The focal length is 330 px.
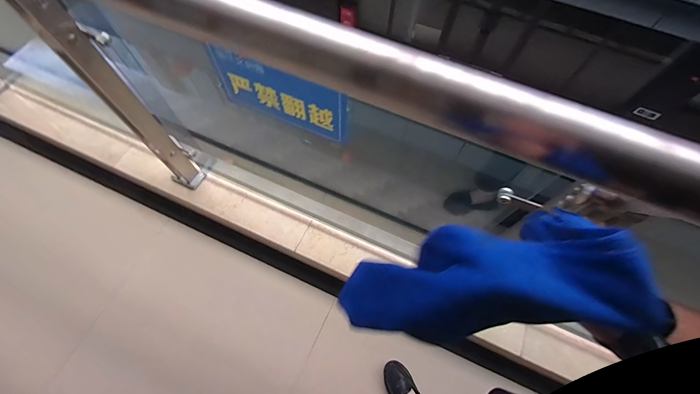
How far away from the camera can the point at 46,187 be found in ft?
4.658

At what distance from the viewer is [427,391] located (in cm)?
116.2

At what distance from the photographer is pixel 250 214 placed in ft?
4.280

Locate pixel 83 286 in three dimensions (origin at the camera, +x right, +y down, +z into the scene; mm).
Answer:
(-1013, 340, 1235)

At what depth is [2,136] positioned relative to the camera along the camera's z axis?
63.33 inches

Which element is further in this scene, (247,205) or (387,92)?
(247,205)

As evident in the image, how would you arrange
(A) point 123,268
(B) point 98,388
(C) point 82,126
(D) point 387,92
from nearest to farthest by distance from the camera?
(D) point 387,92 → (B) point 98,388 → (A) point 123,268 → (C) point 82,126

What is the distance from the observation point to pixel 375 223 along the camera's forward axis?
1278mm

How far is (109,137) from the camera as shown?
56.55 inches

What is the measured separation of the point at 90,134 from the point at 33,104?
1.191ft

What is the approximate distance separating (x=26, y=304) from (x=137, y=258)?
1.631 ft

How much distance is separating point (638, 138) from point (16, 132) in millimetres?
2285

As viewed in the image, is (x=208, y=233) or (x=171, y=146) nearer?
(x=171, y=146)

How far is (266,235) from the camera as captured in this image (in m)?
1.287

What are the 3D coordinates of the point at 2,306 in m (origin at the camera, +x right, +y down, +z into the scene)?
(-1.380, 0.435, 1.292)

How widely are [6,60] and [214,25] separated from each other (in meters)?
2.170

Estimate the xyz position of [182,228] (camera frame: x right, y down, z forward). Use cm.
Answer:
(-71.4, 13.4, 138.5)

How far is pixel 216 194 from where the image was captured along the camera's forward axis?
134.0cm

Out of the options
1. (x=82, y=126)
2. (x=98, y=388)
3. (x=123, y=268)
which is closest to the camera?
(x=98, y=388)

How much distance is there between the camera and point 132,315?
1240 millimetres

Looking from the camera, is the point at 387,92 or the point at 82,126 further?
the point at 82,126

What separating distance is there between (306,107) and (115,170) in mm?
1197

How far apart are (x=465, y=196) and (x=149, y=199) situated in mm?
1385
